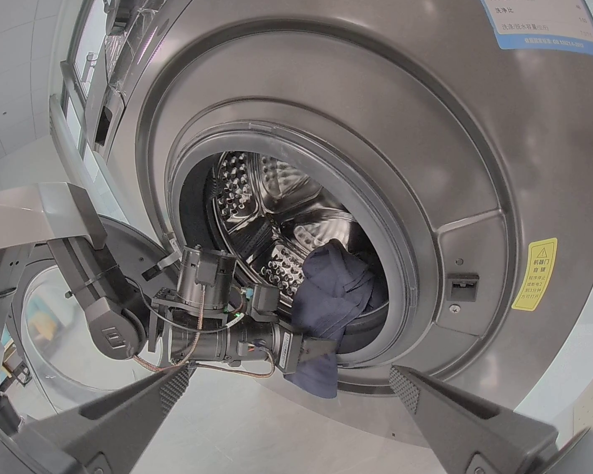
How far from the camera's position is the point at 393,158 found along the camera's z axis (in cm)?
11.8

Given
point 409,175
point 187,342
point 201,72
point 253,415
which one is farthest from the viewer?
point 253,415

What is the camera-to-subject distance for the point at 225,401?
21.87 inches

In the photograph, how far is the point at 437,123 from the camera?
92mm

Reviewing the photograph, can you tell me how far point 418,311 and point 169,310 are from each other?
223mm

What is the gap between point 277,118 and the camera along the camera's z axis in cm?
14.0

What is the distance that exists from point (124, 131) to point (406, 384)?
37.1 centimetres

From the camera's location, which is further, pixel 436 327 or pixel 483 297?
pixel 436 327

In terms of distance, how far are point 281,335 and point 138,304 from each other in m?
0.16

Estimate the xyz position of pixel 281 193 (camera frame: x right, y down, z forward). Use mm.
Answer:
(-39, -113, 559)

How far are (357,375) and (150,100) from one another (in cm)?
41.2

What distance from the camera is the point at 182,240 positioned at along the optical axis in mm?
305

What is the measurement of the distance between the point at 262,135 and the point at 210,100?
2.45 inches

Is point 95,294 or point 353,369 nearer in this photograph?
point 95,294

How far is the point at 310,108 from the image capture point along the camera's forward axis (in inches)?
4.97

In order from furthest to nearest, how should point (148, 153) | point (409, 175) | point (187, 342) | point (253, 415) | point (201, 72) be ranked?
point (253, 415) > point (148, 153) > point (187, 342) > point (201, 72) > point (409, 175)

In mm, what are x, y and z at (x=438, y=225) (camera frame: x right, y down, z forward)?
(88, -9, 122)

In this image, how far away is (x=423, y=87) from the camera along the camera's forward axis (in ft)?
0.28

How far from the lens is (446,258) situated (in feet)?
0.42

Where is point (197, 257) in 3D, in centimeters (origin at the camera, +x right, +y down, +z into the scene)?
(-8.8, 1.8, 18.2)

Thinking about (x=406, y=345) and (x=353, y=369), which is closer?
(x=406, y=345)

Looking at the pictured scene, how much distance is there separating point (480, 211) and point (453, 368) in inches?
6.31

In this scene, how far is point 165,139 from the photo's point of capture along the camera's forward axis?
0.684 ft
